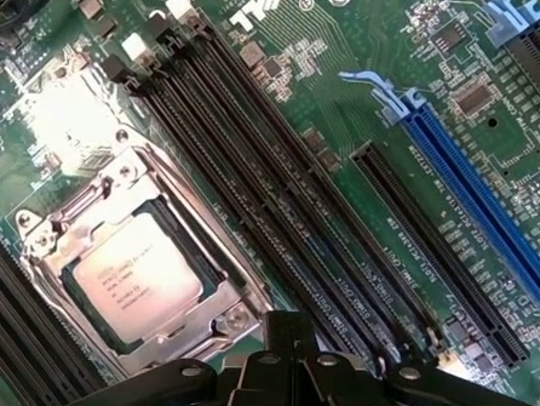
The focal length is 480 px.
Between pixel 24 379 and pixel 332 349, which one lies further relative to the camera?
pixel 24 379

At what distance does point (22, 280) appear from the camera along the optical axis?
19.2cm

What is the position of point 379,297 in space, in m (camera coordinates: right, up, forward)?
(0.039, -0.034, 0.171)

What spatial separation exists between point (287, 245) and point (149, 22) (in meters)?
0.09

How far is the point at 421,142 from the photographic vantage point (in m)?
0.16

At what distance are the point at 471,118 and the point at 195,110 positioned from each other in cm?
9.5

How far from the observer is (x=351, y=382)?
0.10 metres

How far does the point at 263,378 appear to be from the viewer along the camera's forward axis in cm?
10.4

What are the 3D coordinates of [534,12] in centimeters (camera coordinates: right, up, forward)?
(7.7, 5.5, 14.1)

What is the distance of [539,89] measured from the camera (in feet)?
0.51

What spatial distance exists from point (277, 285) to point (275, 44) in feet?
0.29

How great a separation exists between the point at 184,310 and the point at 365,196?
0.08m

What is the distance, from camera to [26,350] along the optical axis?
0.646 feet

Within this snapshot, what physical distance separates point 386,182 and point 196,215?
6.9 centimetres

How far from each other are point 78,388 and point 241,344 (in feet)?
0.25

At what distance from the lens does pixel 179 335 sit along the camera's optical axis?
18.1 cm

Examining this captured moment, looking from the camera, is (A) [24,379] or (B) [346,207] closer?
(B) [346,207]

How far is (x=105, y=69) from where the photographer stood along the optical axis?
15.7cm

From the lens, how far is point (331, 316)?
17.5cm

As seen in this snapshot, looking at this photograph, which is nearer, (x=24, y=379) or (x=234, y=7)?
(x=234, y=7)

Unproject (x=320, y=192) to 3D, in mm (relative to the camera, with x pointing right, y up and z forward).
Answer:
(18, 4, 169)
